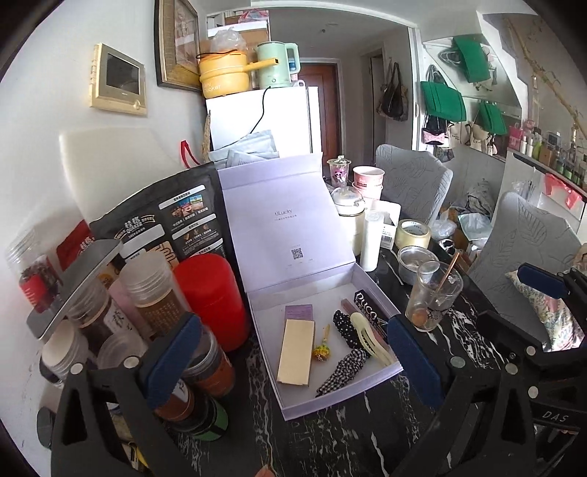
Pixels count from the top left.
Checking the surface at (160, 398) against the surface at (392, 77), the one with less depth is the surface at (160, 398).
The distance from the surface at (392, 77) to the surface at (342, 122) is 5.6 feet.
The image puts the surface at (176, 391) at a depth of 0.6 feet.
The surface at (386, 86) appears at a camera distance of 5.7 feet.
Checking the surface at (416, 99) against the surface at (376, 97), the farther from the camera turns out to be the surface at (376, 97).
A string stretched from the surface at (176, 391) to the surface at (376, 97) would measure 11.0 feet.
